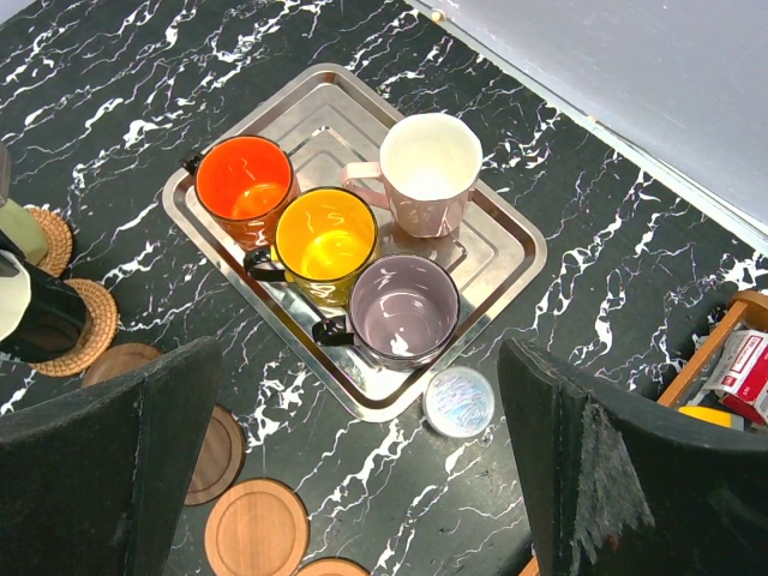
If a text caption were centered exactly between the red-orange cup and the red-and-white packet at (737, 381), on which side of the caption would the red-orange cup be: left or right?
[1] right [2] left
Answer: [2]
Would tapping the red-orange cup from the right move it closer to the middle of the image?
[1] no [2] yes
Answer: [1]
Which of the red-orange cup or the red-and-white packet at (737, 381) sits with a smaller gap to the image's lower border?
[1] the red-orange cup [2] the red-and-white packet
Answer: [2]
